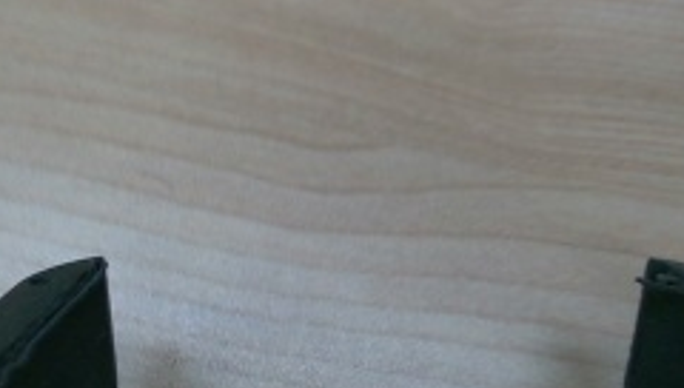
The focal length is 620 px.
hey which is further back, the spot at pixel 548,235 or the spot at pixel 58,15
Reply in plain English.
As for the spot at pixel 548,235 and the spot at pixel 58,15, the farther away is the spot at pixel 58,15.
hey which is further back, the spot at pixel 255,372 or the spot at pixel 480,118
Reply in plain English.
As for the spot at pixel 255,372 and the spot at pixel 480,118, the farther away is the spot at pixel 480,118.
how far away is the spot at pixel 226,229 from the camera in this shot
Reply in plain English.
The picture puts the spot at pixel 226,229 at a depth of 11.8 cm.
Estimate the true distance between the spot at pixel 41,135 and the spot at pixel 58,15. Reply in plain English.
As the crow flies, the spot at pixel 41,135 to the spot at pixel 58,15 is 3.3 cm.
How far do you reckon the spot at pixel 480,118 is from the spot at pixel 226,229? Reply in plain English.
distance from the spot at pixel 480,118 to the spot at pixel 226,229 is roughly 5.7 cm
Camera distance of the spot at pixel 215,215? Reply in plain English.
The spot at pixel 215,215 has a depth from the camera of 12.0 cm.
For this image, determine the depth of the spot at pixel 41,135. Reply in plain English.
The range from the camera to the spot at pixel 41,135 is 12.8 cm.
